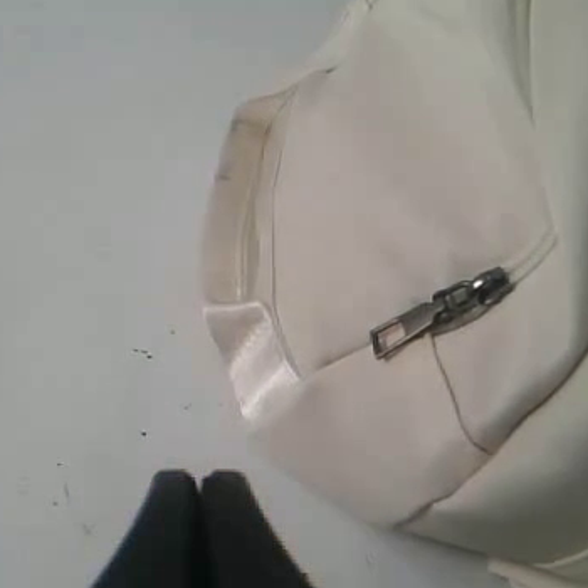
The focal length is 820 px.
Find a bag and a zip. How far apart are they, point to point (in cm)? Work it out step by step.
Bag: at (466, 256), depth ≈ 22.8 cm
Zip: at (457, 304), depth ≈ 22.7 cm
Offset in the image plane ≈ 1.4 cm
Depth offset = 22.8 - 22.7 = 0.1 cm
Total distance = sqrt(offset in the image plane^2 + depth offset^2) = sqrt(1.4^2 + 0.1^2) = 1.4 cm
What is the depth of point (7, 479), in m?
0.283
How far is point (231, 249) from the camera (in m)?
0.318
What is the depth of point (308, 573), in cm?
25.2
